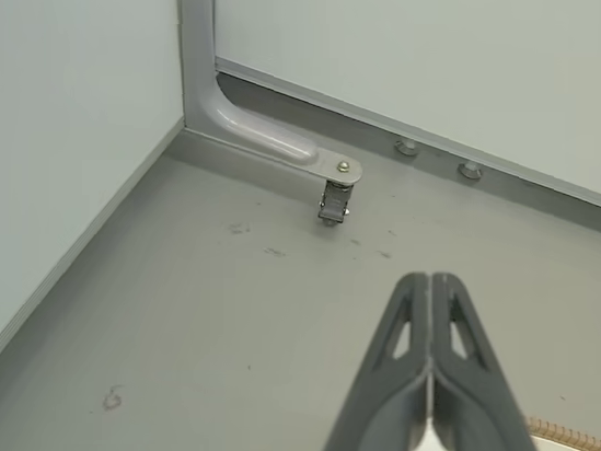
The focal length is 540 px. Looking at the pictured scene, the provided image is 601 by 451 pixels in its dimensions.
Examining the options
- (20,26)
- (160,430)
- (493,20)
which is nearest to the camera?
(20,26)

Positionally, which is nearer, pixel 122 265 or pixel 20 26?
pixel 20 26

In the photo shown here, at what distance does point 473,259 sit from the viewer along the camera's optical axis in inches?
26.70

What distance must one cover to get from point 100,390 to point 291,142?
12.75 inches

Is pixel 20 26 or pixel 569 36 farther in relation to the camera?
pixel 569 36

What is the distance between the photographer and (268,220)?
67.5 cm

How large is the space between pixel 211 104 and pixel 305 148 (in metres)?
0.111

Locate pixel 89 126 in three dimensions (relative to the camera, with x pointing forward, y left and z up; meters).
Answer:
(0.475, 0.166, 0.079)

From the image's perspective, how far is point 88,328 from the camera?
55.3 cm

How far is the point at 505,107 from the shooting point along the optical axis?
2.128 ft

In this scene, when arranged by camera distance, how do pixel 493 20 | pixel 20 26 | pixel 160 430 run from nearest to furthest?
pixel 20 26 < pixel 160 430 < pixel 493 20

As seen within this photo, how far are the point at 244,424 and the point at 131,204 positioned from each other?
0.296 meters

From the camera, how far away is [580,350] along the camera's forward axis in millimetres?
600

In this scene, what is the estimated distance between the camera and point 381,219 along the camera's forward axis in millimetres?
704

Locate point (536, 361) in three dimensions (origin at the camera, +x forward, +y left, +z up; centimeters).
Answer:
(58.2, -27.7, -16.0)

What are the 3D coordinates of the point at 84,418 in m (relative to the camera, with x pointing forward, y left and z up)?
(0.493, 0.183, -0.167)

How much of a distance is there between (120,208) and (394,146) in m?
0.389

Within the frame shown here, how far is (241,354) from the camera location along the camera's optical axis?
0.550 meters

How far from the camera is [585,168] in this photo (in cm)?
66.7

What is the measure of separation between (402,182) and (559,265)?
253 mm

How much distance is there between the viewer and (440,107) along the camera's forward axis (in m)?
0.680

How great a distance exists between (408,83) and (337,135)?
0.162 metres
